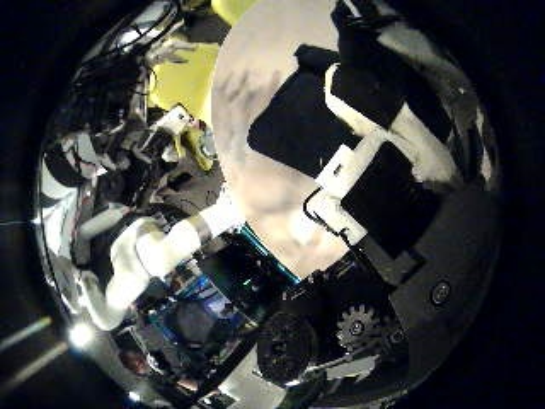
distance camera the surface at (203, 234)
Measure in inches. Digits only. 12.7
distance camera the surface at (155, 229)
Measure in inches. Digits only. 10.1
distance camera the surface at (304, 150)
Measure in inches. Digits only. 7.1
